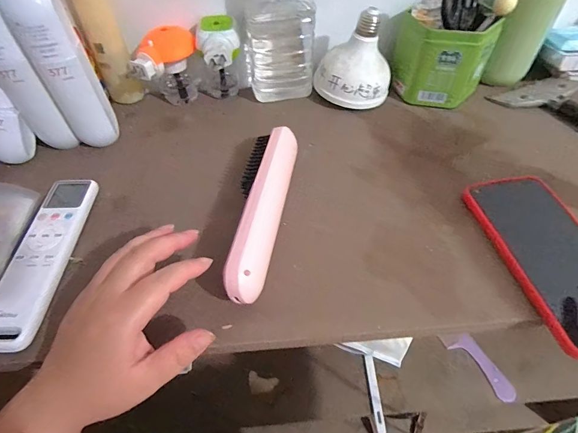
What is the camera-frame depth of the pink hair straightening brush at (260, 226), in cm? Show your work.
Edges: (283, 126), (236, 303)
Actual size across the view ≈ 16.6 cm
Apparent size = √((283 - 236)² + (303 - 126)²) = 183 px
Focal length ≈ 340 px
Depth = focal length × actual size / apparent size = 340 × 16.6 / 183 = 30.8 cm
